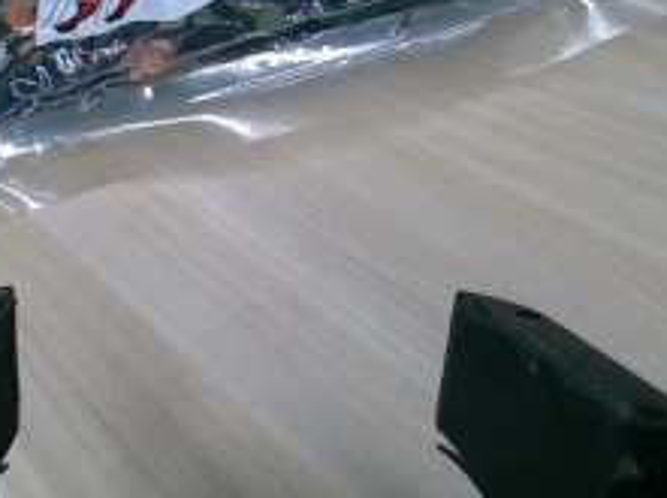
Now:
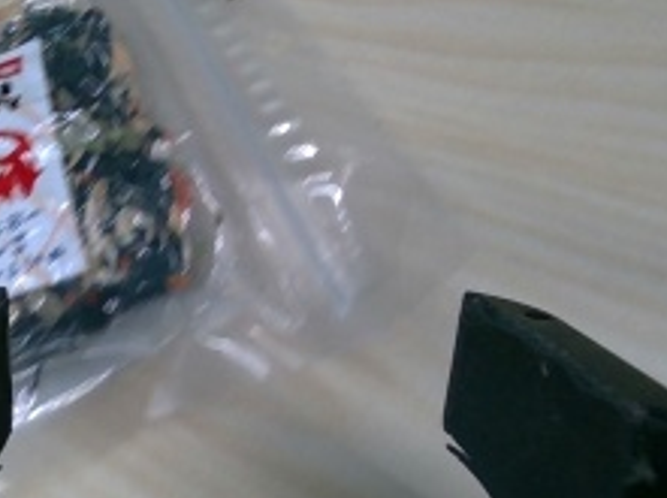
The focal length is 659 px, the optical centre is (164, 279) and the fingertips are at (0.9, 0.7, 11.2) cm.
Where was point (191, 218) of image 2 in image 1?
out of view
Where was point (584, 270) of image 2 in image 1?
out of view
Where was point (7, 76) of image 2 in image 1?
out of view
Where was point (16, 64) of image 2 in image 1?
out of view
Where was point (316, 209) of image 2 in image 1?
out of view
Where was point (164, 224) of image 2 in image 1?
out of view
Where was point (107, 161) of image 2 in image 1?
out of view
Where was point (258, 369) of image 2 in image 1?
[657, 9]
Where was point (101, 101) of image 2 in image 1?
out of view
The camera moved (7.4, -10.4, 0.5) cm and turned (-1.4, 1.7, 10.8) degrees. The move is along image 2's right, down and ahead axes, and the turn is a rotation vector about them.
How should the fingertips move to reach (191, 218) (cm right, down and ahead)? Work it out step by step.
Same point in image 1: out of view, so can't triangulate
Depth by eye ≈ 17.5 cm
Right of the camera = (x - centre x) · depth / focal length = (191 - 164) · 17.5 / 659 = 0.7 cm
Down from the camera = (y - centre y) · depth / focal length = (218 - 279) · 17.5 / 659 = -1.6 cm
From the fingertips = (right, down, depth) - fingertips = (0.7, -1.6, 17.5) - (0.9, 0.7, 11.2) = (-0.2, -2.3, 6.3) cm
Would the fingertips close on that exact spot? no
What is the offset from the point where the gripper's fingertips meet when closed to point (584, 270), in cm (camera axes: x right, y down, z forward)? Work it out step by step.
Same point in image 1: out of view, so can't triangulate
Depth by eye ≈ 14.5 cm
Right of the camera = (x - centre x) · depth / focal length = (584 - 164) · 14.5 / 659 = 9.2 cm
Down from the camera = (y - centre y) · depth / focal length = (270 - 279) · 14.5 / 659 = -0.2 cm
From the fingertips = (right, down, depth) - fingertips = (9.2, -0.2, 14.5) - (0.9, 0.7, 11.2) = (8.3, -0.9, 3.3) cm
Would the fingertips close on that exact spot? no
